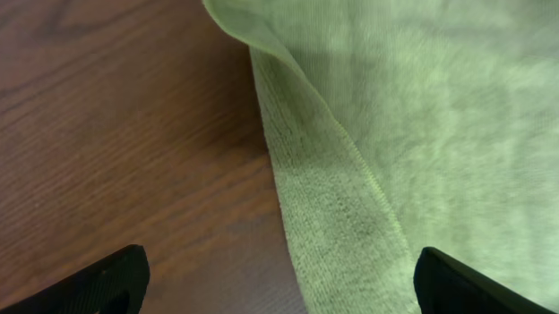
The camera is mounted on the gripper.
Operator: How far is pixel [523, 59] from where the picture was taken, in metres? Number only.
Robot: 0.223
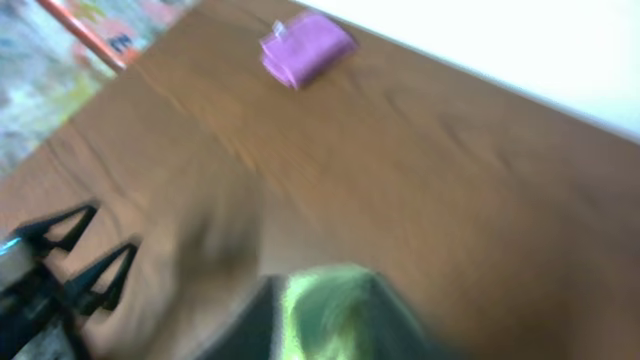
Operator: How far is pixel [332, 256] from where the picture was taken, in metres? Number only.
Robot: 0.467
